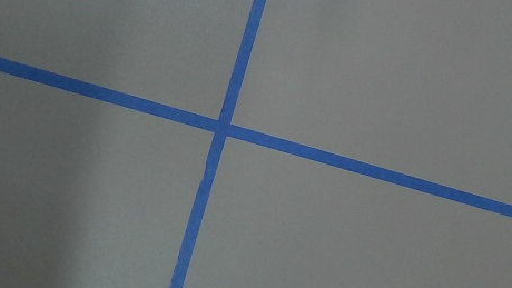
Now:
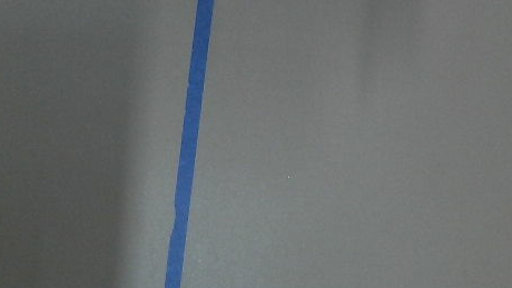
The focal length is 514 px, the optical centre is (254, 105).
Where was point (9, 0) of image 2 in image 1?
[43, 175]
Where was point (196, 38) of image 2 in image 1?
[189, 224]
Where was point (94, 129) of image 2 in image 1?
out of view
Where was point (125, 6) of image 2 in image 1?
[137, 192]
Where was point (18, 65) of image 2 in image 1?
[39, 229]
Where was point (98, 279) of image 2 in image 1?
out of view
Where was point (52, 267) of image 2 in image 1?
out of view
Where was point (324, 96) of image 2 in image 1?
[282, 281]
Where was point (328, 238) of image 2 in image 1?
out of view
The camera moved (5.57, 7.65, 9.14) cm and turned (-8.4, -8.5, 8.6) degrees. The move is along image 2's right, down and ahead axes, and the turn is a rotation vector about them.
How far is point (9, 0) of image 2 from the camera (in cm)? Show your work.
Match in image 1: (43, 175)
Lens distortion: small
Corrected for the turn = (43, 175) rotated by (8.4, 8.5, -8.6) degrees = (136, 121)
Shift in x = 136 - 9 = 127 px
Pixels from centre = 136 - 254 = -118 px
Depth = (focal length * move right - pixels from centre * move ahead) / shift = (514 * 5.57 - (-118) * 9.14) / 127 = (2862.98 - (-1078.52)) / 127 = 3941.5 / 127 = 31.0 cm
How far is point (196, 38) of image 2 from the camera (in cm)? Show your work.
Match in image 1: (189, 224)
Lens distortion: small
Corrected for the turn = (189, 224) rotated by (8.4, 8.5, -8.6) degrees = (278, 149)
Shift in y = 149 - 38 = 111 px
Pixels from centre = 149 - 105 = 44 px
Depth = (focal length * move down - pixels from centre * move ahead) / shift = (514 * 7.65 - 44 * 9.14) / 111 = (3932.1 - 402.16) / 111 = 3529.94 / 111 = 31.8 cm
